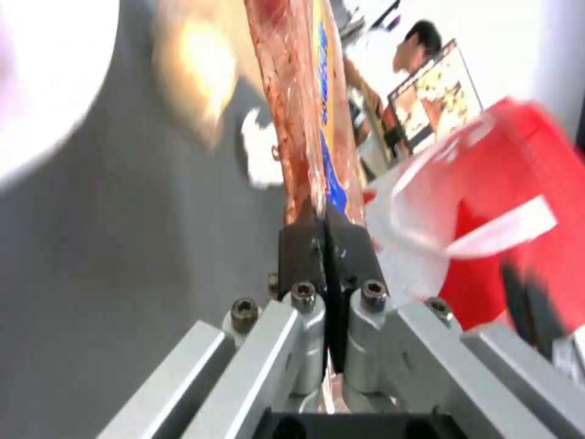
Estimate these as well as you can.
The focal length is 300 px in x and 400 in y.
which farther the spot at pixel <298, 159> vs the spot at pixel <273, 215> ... The spot at pixel <273, 215>
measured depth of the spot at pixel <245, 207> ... 30.8 centimetres
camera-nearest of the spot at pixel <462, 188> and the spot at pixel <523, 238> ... The spot at pixel <523, 238>
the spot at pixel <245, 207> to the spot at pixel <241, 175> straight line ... 3.0 centimetres
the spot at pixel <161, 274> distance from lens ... 20.0 centimetres
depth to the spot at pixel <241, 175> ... 32.1 centimetres
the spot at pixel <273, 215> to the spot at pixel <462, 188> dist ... 21.3 centimetres
